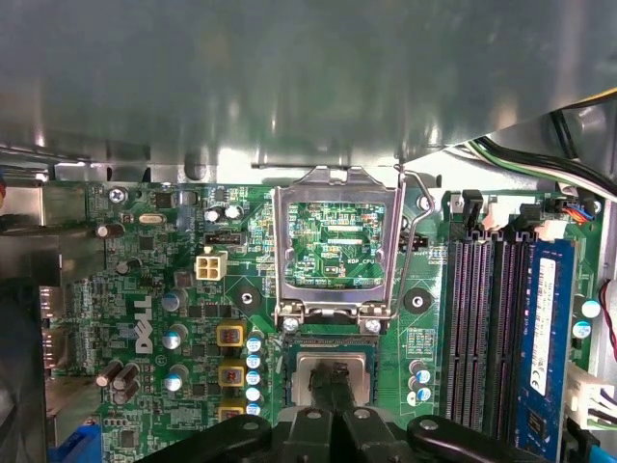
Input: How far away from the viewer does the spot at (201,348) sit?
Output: About 16.9 centimeters from the camera.
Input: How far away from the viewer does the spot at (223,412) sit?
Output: About 16.5 centimeters from the camera.
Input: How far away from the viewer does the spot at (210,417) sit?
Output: About 17.1 centimeters from the camera.
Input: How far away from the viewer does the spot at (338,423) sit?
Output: About 11.3 centimeters from the camera.
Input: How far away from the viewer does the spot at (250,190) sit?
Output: About 16.4 centimeters from the camera.
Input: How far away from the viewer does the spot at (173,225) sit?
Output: About 16.5 centimeters from the camera.
